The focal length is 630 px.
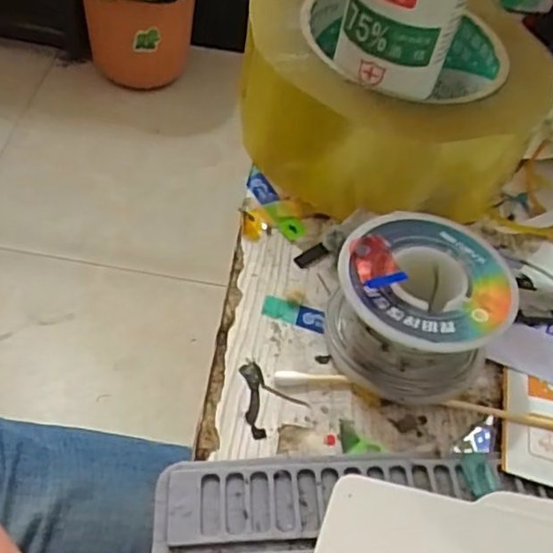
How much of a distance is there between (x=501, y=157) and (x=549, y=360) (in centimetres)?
7.7

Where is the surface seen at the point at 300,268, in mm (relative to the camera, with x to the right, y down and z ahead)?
(9, -3, 230)

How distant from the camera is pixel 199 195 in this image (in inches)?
51.66

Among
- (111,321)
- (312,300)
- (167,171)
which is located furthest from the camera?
(167,171)

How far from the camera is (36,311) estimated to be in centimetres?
106.3

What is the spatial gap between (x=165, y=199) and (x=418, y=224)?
3.744ft

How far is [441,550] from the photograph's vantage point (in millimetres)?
154

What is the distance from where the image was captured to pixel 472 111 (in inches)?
8.97

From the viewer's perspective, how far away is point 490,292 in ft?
0.625

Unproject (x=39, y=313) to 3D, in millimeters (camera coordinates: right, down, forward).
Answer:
(-394, 62, 1059)

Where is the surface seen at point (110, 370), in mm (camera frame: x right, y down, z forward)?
(-269, 152, 1026)

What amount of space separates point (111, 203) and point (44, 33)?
0.490 m

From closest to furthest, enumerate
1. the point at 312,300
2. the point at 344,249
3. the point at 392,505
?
the point at 392,505
the point at 344,249
the point at 312,300

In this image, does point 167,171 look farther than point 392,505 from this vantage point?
Yes

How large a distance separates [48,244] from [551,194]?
1.020 meters

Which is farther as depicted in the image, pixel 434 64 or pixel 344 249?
pixel 434 64

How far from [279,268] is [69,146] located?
1.209 meters

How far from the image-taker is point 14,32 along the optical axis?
4.941 ft

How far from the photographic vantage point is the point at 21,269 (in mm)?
1110

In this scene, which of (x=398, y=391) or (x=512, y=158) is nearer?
(x=398, y=391)

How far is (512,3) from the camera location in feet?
0.990

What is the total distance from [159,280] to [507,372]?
97.8cm

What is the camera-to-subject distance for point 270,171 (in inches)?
10.46
